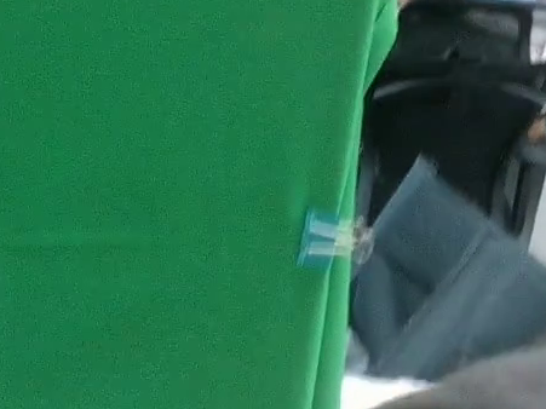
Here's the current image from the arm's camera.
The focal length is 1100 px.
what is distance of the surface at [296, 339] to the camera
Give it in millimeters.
712 mm.
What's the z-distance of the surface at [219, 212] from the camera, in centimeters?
67.0 cm.
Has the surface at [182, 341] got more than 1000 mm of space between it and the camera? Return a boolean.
False
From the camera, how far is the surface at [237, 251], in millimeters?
681 mm.
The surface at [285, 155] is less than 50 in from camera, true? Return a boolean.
True
